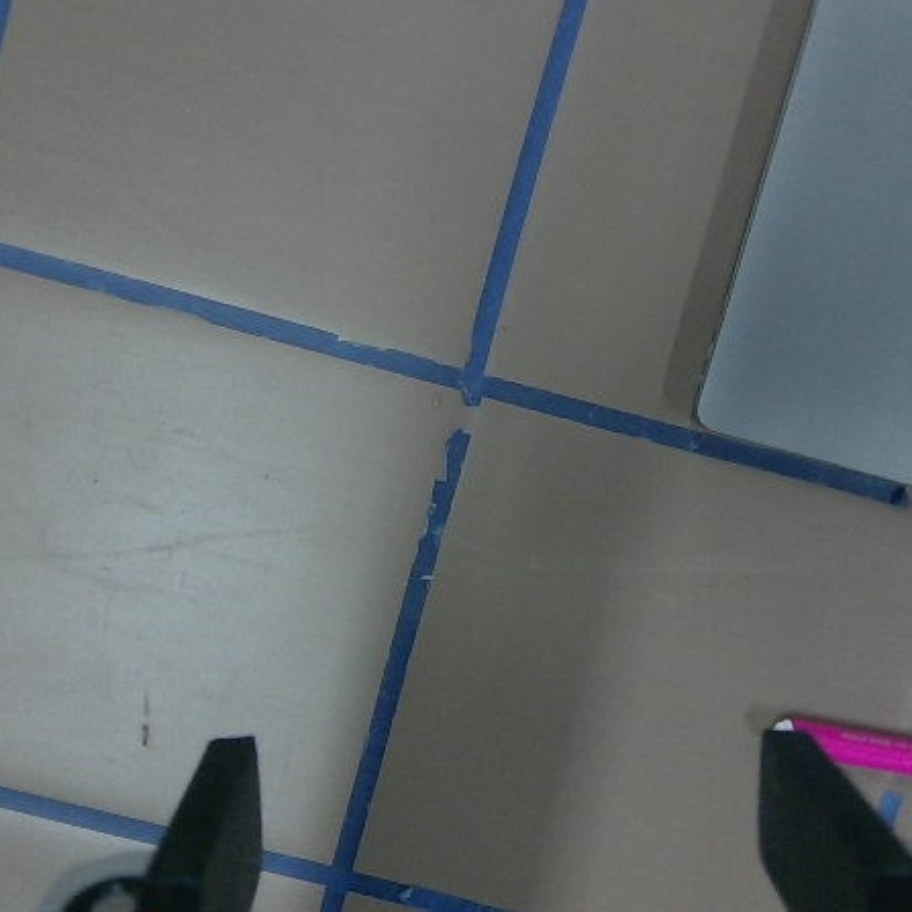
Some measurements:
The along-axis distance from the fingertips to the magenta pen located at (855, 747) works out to 26.0 centimetres.
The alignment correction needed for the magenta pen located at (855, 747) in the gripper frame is 17.9 centimetres right and 11.9 centimetres down.
